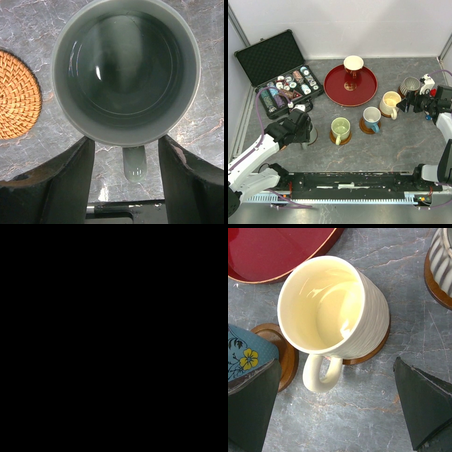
Q: is the camera less than 180 mm away from the spot at column 223, row 157
A: no
Q: Tell me the distance from the camera to the spot at column 45, row 114. I need it in mm.
A: 232
Q: which of the spot at column 195, row 181 and the spot at column 40, row 66 does the camera see from farther away
A: spot at column 40, row 66
Q: How far away from the viewer does the spot at column 199, row 88 sit, in mm?
A: 214
Q: What depth does the camera see the spot at column 4, row 70 at, in mm?
A: 213
